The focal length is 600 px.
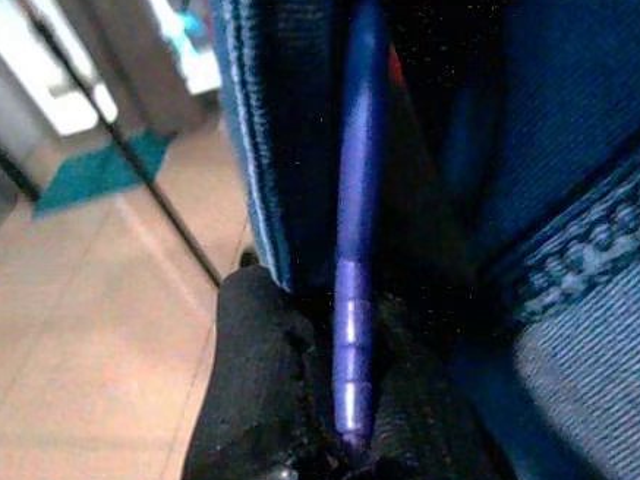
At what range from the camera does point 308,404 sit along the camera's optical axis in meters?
0.06

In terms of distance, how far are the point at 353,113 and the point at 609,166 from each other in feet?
0.13

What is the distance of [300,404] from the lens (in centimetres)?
6.1

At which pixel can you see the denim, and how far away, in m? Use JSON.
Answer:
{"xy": [630, 353], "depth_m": 0.084}

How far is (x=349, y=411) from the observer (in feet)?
0.21

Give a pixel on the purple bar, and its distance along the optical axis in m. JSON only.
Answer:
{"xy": [355, 280], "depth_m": 0.066}

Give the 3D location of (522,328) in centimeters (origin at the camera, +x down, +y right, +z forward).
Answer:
(1.4, 3.3, 9.7)

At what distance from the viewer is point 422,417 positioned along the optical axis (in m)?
0.06

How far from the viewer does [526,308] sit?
96 millimetres

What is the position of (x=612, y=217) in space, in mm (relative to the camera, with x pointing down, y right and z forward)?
(-3, 40, 83)

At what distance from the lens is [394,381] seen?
66 mm

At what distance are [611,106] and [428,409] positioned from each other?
1.84 inches

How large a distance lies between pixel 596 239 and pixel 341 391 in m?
0.04

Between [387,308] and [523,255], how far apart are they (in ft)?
0.10

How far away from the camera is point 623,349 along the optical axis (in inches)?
3.33

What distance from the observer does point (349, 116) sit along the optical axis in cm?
6.6
